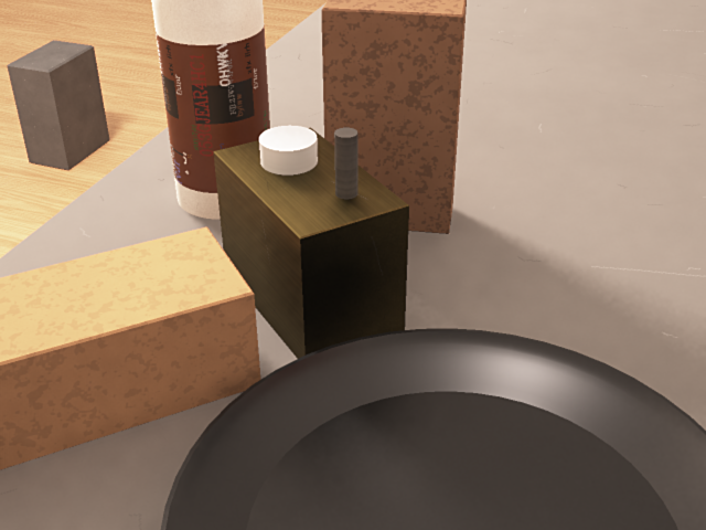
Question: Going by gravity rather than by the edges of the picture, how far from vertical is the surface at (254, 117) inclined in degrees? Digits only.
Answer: 0

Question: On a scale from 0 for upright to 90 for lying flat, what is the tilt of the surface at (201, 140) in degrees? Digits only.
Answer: 0

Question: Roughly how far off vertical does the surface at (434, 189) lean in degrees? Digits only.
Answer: 0

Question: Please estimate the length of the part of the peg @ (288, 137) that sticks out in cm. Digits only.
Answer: 1

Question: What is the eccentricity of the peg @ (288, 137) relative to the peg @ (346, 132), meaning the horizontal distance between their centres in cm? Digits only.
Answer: 4

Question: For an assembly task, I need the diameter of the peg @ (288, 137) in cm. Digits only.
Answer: 2

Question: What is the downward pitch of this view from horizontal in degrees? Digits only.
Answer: 34

